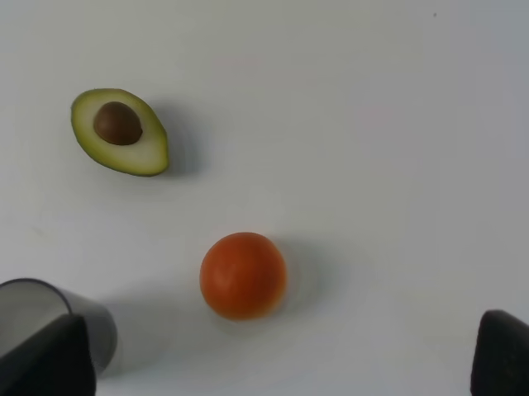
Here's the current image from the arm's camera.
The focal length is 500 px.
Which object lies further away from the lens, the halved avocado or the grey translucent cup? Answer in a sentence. Of the halved avocado and the grey translucent cup, the one with the larger depth is the halved avocado.
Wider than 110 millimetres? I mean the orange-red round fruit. no
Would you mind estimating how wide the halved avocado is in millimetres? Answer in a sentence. The width across the halved avocado works out to 73 millimetres.
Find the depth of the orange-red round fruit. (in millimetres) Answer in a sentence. The z-distance from the camera to the orange-red round fruit is 360 millimetres.
